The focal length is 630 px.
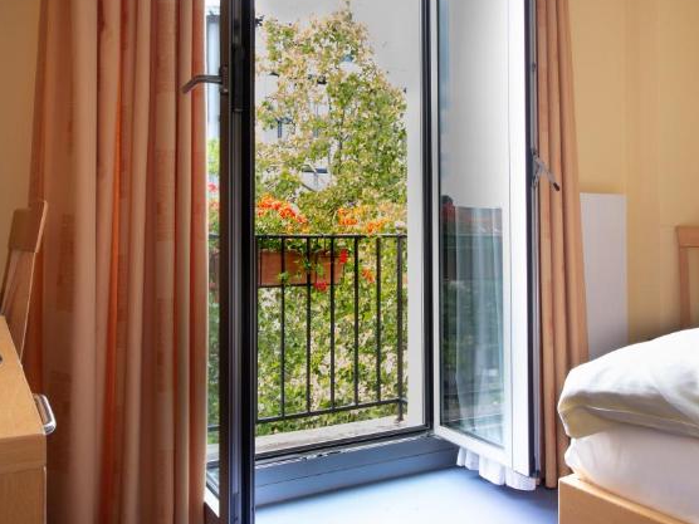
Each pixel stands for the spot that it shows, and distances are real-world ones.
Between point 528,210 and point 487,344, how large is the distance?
1.97 feet

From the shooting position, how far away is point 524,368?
234 cm

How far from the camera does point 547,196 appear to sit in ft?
8.39

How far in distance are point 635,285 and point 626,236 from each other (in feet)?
0.80

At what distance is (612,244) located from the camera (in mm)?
2916

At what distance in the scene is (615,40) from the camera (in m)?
3.03

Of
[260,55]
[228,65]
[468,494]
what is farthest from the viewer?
[260,55]

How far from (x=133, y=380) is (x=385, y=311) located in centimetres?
227

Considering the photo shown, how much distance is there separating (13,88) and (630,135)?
8.74 ft

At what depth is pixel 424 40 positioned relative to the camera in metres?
2.80

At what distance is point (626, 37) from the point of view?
120 inches

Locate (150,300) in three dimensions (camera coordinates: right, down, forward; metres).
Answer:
(-0.59, 0.11, 1.91)

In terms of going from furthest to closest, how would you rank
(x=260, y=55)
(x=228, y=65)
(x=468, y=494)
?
(x=260, y=55) > (x=468, y=494) > (x=228, y=65)

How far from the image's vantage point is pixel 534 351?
2261 millimetres

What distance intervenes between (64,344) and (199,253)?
44cm

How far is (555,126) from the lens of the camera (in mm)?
2575

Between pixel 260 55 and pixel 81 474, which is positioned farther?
pixel 260 55

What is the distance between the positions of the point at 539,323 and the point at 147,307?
1.45m

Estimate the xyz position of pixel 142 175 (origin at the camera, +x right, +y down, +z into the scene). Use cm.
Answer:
(-60, -26, 185)

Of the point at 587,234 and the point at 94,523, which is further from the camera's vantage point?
the point at 587,234

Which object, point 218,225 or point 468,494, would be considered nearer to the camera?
point 218,225

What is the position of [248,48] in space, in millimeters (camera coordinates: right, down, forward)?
(-267, -567, 1650)

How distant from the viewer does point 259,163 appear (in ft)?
12.4
